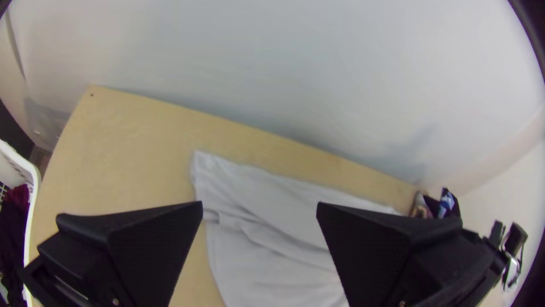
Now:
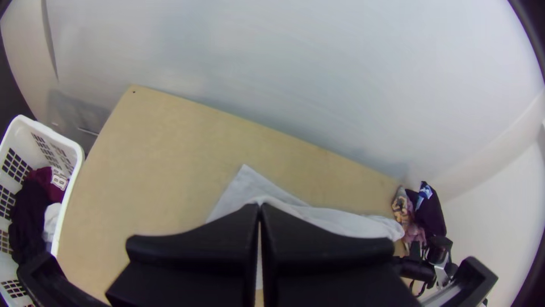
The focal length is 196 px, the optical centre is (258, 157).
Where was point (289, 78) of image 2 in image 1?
[289, 63]
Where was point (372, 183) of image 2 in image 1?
[389, 193]
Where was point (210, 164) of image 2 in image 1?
[181, 188]
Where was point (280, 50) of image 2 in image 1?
[274, 21]
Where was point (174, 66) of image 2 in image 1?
[134, 57]
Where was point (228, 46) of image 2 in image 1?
[198, 22]
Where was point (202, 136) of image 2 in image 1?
[172, 148]
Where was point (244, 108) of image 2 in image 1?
[230, 106]
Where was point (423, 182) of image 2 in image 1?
[445, 189]
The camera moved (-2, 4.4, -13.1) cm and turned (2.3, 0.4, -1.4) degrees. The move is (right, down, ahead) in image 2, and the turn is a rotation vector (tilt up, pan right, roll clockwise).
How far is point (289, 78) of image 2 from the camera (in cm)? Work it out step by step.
Same point in image 1: (289, 63)
Lens distortion: too large to triangulate
Estimated depth: about 43.0 cm
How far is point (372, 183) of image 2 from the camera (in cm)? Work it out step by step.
Same point in image 1: (389, 193)
Lens distortion: too large to triangulate
Estimated depth: about 61.8 cm
